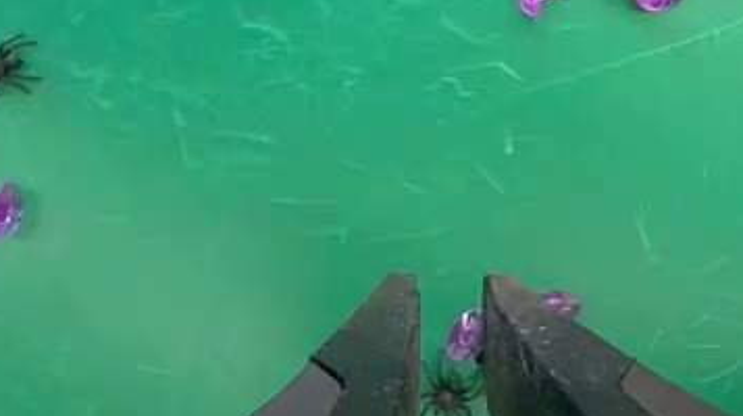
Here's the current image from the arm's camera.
Give the two-axis move, ignoring depth, that centers the gripper on the spider at x=3, y=63. In m, please. Return JSON. Count left and up as positive. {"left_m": 0.190, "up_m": 0.006}
Give the along-axis distance from the fingertip plane to the spider at x=3, y=63. In m, please. Return JSON. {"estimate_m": 0.211}
